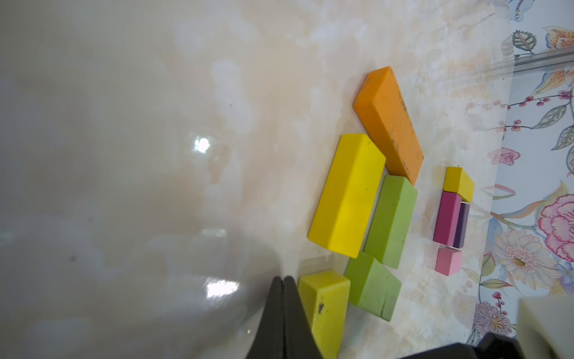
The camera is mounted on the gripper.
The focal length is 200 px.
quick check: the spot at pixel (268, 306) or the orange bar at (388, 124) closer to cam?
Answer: The spot at pixel (268, 306).
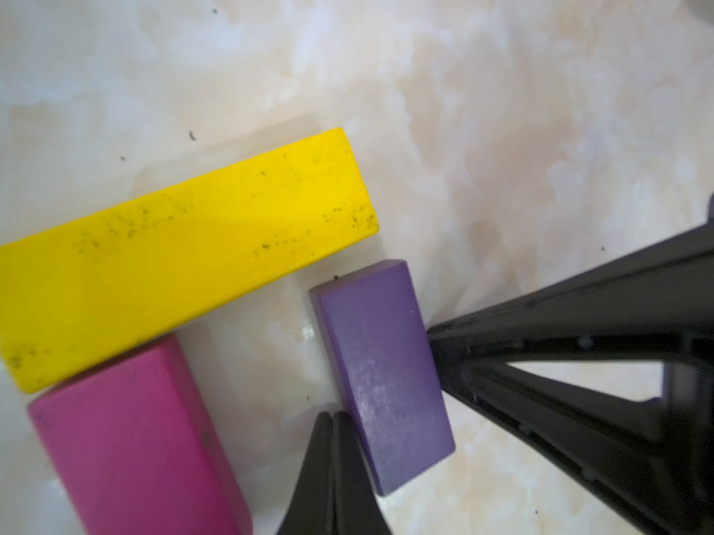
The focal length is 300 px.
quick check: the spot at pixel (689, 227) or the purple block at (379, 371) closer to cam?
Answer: The purple block at (379, 371).
